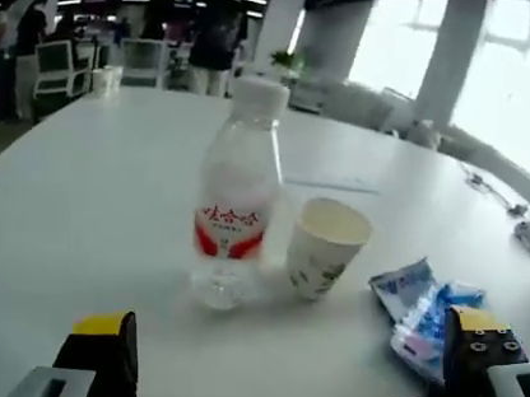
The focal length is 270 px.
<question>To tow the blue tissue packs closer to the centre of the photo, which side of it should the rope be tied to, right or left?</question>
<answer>left</answer>
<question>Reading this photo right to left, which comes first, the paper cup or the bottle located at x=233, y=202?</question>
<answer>the paper cup</answer>
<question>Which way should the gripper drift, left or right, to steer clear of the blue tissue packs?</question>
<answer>left</answer>
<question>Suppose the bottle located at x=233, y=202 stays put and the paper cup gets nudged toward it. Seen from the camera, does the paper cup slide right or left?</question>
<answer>left</answer>
